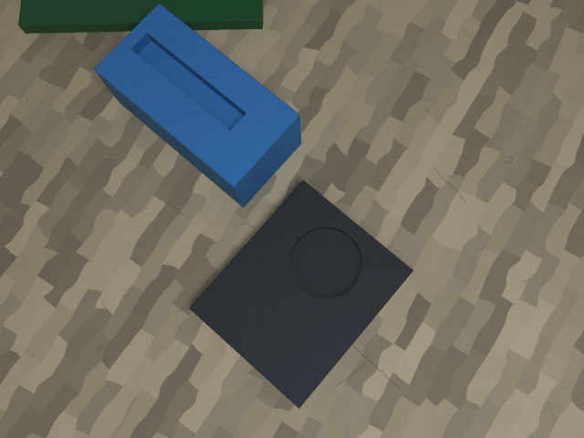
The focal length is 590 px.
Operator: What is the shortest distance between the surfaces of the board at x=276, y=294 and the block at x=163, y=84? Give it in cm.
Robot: 1.5
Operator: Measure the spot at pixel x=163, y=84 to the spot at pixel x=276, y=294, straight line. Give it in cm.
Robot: 11.1
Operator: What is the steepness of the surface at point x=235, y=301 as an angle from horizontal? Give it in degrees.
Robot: 0
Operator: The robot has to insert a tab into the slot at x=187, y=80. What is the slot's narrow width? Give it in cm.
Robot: 1.1
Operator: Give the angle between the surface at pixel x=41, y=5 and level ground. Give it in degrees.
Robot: 0
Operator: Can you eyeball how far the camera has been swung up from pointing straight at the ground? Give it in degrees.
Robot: 13
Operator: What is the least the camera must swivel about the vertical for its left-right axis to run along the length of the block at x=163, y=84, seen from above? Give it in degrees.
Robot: 41
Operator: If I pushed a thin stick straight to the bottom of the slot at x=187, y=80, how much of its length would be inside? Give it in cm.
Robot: 0.7
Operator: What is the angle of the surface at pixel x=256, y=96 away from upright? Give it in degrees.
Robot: 90
